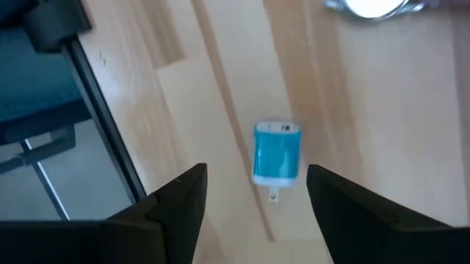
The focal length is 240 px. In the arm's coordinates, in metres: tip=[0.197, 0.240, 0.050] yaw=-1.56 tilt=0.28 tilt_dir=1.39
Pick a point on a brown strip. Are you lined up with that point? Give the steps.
Brown strip: at (209, 39)
Going straight down, the gripper lands at: (269, 149)
Gap right in the image ≈ -0.045 m
Gap up in the image ≈ 0.062 m
Image right, in the arm's axes = (cos(yaw), sin(yaw)) = (cos(-1.56), sin(-1.56)) = (0.011, -1.000)
Image up, in the arm's axes = (-sin(yaw), cos(yaw)) = (1.000, 0.011)
Move = gap right · image right + gap up · image up = -0.045 · (0.011, -1.000) + 0.062 · (1.000, 0.011) = (0.062, 0.046) m
Goal = tip + move = (0.197, 0.240) + (0.062, 0.046) = (0.259, 0.286) m
Length of the move = √(0.062² + 0.046²) = 0.077 m
Lined up (within 0.02 m)? 0.077 ≥ 0.02, so no
